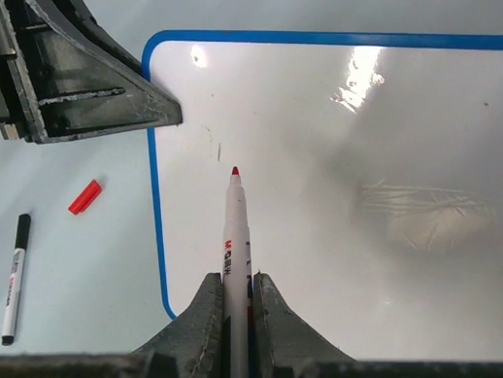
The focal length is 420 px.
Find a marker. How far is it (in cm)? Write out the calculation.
Pixel: (22, 228)
Edge pixels: (6, 345), (25, 214)
Apparent size = √((25 − 6)² + (345 − 214)²) = 132 px
True size ≈ 14.0 cm
Depth = focal length × true size / apparent size = 420 × 14.0 / 132 = 44.5 cm
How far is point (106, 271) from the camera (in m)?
0.396
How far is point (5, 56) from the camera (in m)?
0.225
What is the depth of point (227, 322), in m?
0.099
